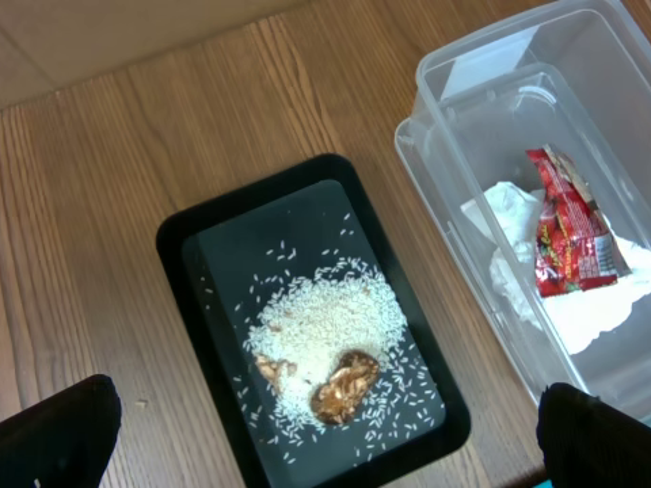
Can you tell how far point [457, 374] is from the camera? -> 15.5 inches
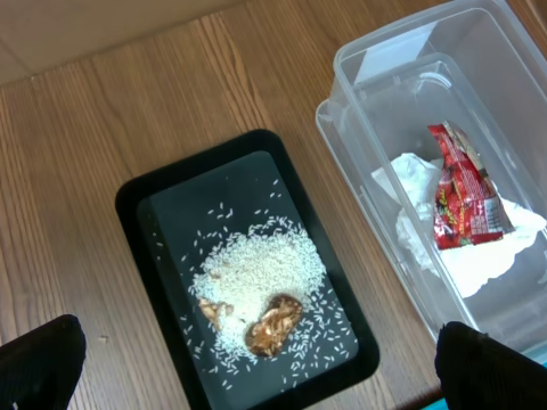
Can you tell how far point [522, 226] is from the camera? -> 16.1 inches
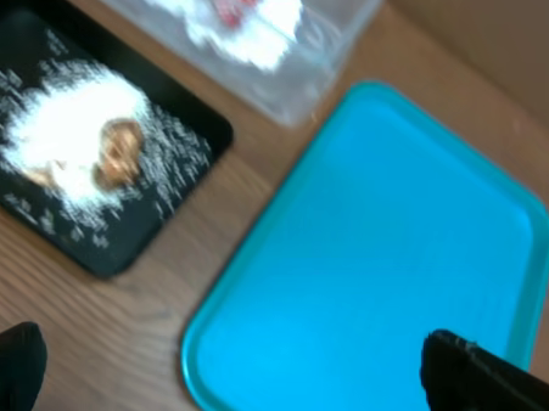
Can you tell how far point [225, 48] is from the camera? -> 16.3 inches
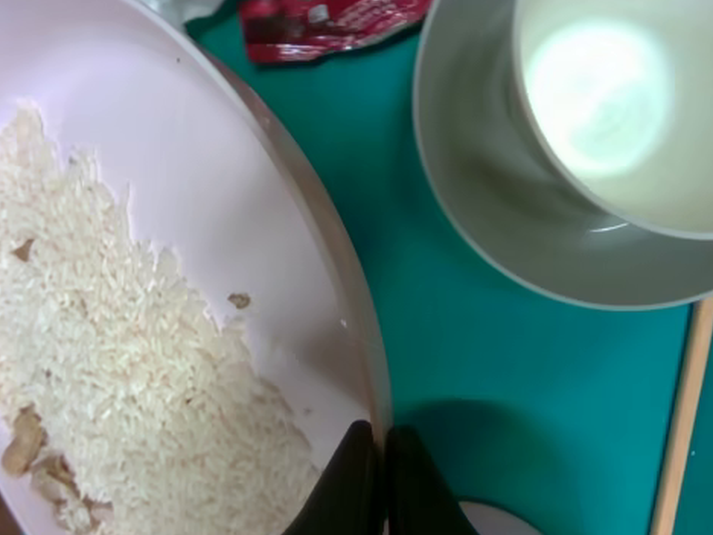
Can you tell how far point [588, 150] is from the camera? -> 6.6 inches
